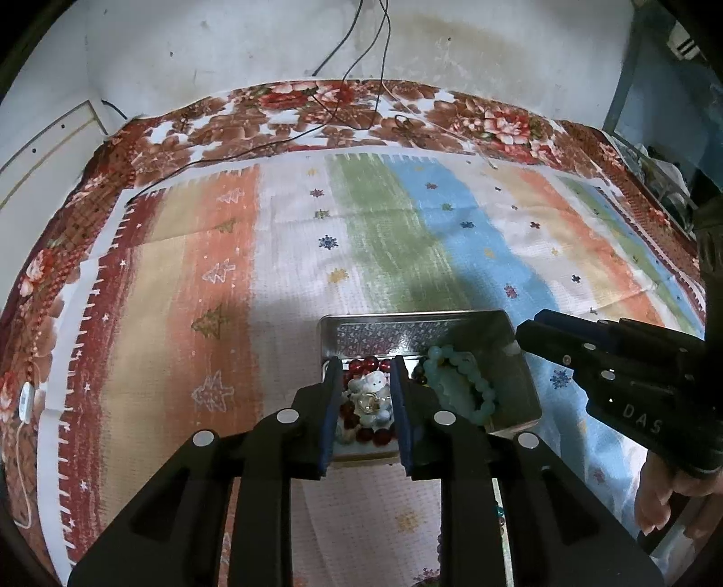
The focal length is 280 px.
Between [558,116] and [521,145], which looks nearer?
[521,145]

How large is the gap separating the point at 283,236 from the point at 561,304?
1.179 feet

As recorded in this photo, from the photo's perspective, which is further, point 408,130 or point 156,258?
point 408,130

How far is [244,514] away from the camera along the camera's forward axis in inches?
1.58

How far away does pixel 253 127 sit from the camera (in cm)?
52.2

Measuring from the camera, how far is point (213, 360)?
217 millimetres

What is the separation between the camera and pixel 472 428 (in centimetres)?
7.0

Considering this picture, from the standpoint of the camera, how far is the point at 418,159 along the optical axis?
19.42 inches

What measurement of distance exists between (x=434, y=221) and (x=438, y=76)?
2.382 feet

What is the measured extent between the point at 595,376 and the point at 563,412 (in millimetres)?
178

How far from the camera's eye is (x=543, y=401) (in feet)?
0.716

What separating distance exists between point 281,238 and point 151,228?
0.229 metres

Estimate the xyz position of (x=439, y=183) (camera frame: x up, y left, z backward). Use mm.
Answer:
(200, -126, -440)

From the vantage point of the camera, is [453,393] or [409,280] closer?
[453,393]

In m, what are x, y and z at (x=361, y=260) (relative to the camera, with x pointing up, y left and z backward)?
(0.043, 0.006, -0.308)

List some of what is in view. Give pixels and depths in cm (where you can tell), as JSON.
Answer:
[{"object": "brown floral blanket", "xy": [316, 113], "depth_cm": 58.2}, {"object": "red bead bracelet", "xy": [371, 364]}, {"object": "open rectangular silver metal tin", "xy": [520, 389], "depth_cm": 17.1}, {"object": "striped pastel cloth", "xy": [384, 253], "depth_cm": 31.9}, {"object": "pale green bead bracelet", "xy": [466, 384]}]

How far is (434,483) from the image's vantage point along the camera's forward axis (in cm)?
17.3

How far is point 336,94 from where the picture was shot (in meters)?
0.647
